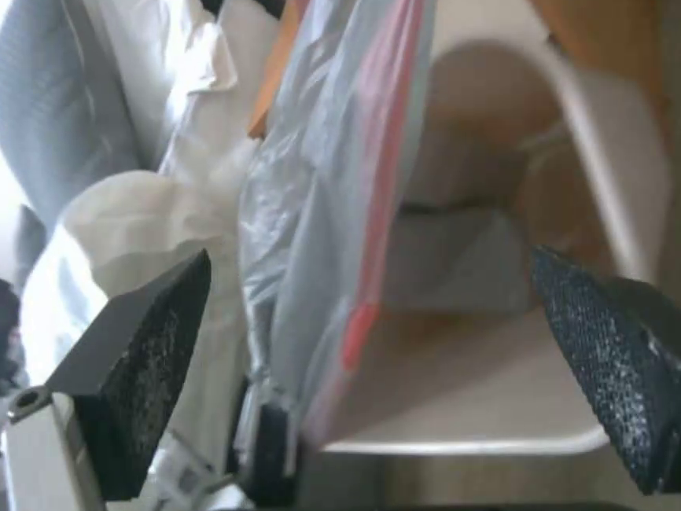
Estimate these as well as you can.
what is distance of the surface at (61, 86) to the camera
(in m) Round it. Tell me briefly. Answer: The camera is separated from the surface at (61, 86) by 0.60 metres.
What's the camera's distance to the surface at (79, 229) in m? Round it. Tell me briefly. Answer: In camera coordinates, the surface at (79, 229) has a depth of 0.39 metres.
For this image, is the surface at (187, 155) less than 0.4 metres away from the camera? Answer: no
Is the surface at (117, 255) further back in the scene than the surface at (29, 86)? Answer: no
What's the z-distance of the surface at (195, 393) from the camera in m? Round it. Tell me briefly. Answer: The surface at (195, 393) is at a depth of 0.41 metres.
